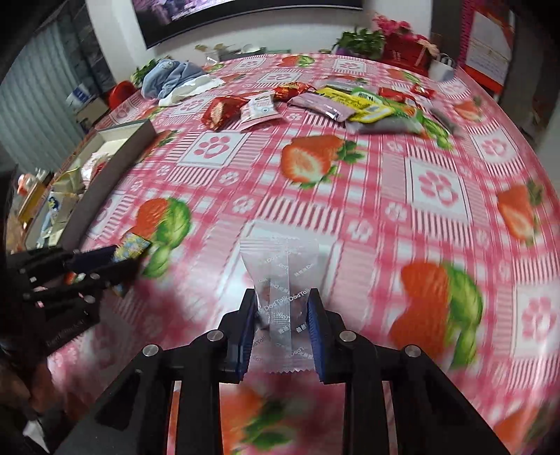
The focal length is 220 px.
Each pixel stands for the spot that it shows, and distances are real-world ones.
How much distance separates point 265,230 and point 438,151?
0.740 ft

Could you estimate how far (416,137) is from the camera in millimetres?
209

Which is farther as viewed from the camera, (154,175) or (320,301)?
(154,175)

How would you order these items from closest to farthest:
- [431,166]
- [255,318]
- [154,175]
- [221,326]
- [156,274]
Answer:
[221,326] → [255,318] → [156,274] → [431,166] → [154,175]

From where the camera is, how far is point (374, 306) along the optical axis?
128 millimetres

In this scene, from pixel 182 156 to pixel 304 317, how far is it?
231mm

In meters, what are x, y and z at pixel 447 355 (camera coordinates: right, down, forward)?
(0.115, 0.081, 0.101)

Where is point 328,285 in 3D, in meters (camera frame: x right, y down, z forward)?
(0.030, 0.030, 0.139)

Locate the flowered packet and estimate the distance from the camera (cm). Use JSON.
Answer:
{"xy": [135, 244], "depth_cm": 16.7}

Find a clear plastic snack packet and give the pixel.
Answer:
(284,277)

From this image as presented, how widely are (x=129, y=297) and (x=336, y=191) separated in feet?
0.67

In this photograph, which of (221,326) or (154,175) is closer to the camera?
(221,326)

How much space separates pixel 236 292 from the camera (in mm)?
144

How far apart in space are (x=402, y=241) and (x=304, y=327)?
0.331 ft

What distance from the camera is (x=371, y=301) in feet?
0.43

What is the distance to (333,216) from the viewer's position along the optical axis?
0.17 m

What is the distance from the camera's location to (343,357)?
6.9 cm

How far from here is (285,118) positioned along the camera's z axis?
243 mm

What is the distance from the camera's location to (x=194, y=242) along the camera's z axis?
0.17 meters
